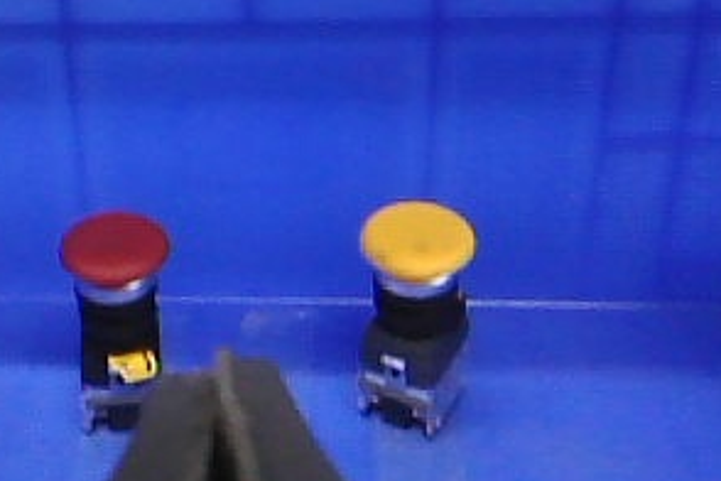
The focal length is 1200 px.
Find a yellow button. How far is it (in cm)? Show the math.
Location: (415, 241)
Edge pixels: (361, 242), (476, 242)
Apparent size = 476 - 361 = 115 px
Physical size ≈ 3.8 cm
Distance from the camera = focal length · physical size / apparent size = 1200 · 3.8 / 115 = 39.7 cm
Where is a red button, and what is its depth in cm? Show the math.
Location: (111, 251)
Edge pixels: (65, 265), (165, 232)
Apparent size = √((165 - 65)² + (265 - 232)²) = 105 px
Physical size ≈ 3.7 cm
Distance from the camera = focal length · physical size / apparent size = 1200 · 3.7 / 105 = 42.3 cm
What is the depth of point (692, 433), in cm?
43.2
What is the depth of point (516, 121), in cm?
46.2
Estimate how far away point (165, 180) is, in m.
0.485
